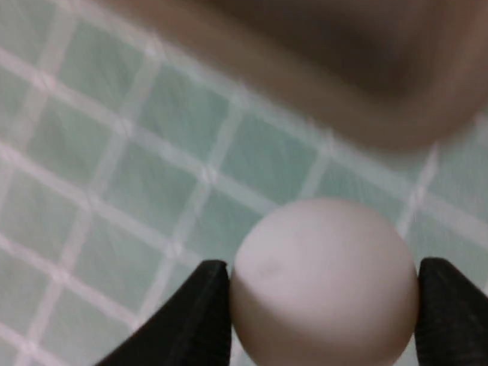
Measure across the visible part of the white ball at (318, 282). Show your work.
Real size ≈ 3.7 cm
Edge pixels: (231, 282), (416, 282)
Size in the image = 416 - 231 = 185 px
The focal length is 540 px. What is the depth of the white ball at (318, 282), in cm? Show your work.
Distance from the camera = focal length × real size / size in the image = 540 × 3.7 / 185 = 10.8 cm
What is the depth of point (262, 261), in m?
0.11
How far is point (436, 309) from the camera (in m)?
0.10
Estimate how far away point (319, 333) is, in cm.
9.9
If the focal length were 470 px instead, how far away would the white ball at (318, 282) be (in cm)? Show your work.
Distance from the camera = focal length × real size / size in the image = 470 × 3.7 / 185 = 9.4 cm
